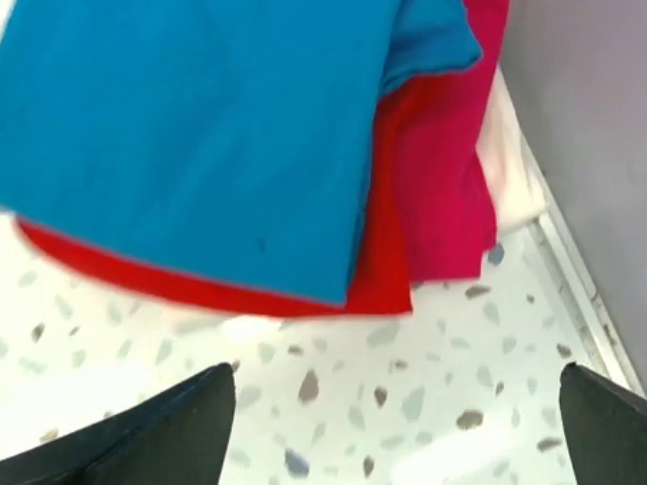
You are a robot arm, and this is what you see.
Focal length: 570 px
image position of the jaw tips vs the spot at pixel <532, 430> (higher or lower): higher
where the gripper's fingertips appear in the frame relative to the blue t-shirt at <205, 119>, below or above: below
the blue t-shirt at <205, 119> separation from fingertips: 19.1 cm
